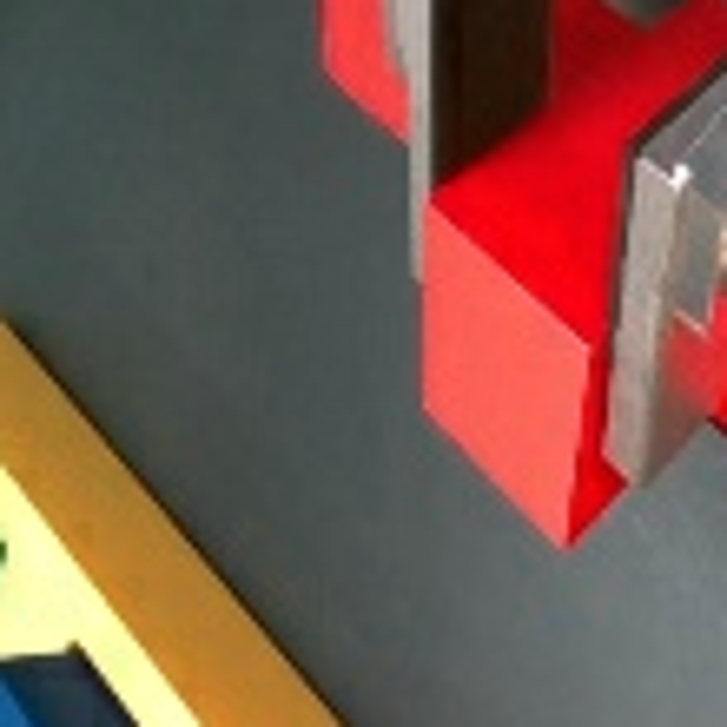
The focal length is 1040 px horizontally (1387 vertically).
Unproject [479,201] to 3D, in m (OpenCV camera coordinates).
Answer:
(0.017, -0.018, 0.153)

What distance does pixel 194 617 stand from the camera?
1.023ft

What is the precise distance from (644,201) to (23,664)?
21.9 cm

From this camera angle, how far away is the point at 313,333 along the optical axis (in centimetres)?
32.8

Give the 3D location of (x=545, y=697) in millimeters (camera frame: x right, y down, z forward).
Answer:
(49, 68, 273)

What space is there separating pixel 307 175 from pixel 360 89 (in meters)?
0.121

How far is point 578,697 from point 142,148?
0.690 feet

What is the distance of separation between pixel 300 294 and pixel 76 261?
104 millimetres

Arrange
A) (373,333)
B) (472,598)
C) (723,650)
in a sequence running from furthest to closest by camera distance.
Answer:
(373,333) > (472,598) > (723,650)

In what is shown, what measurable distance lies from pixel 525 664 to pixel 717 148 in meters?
0.179

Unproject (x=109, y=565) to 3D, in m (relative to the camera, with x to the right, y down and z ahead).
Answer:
(-0.074, 0.045, 0.311)

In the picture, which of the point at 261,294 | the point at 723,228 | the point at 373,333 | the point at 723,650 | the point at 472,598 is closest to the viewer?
the point at 723,228

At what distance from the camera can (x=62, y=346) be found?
395mm

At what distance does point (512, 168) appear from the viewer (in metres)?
0.158

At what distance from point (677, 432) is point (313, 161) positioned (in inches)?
8.20

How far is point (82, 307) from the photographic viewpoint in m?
0.390

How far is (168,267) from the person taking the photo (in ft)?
1.201

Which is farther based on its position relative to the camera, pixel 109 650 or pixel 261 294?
pixel 261 294

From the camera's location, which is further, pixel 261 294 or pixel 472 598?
pixel 261 294

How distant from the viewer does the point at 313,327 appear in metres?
0.328

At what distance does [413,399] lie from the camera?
305mm

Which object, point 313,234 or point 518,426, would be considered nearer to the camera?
point 518,426

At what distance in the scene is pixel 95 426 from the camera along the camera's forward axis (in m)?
0.382
